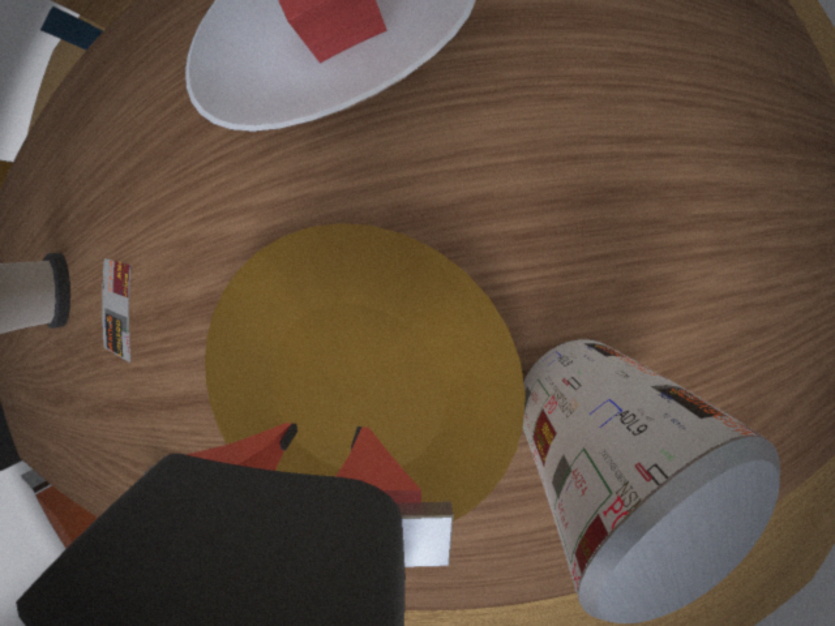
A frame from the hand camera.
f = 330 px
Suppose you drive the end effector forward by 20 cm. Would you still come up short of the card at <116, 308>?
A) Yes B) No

B) No

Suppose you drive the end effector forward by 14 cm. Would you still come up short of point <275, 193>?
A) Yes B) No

B) No

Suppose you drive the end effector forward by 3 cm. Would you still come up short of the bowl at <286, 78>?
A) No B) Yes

B) Yes

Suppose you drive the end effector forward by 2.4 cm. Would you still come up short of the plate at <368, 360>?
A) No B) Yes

B) Yes

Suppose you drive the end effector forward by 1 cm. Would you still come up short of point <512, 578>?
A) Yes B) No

A) Yes

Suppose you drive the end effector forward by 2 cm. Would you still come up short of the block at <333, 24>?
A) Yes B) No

A) Yes

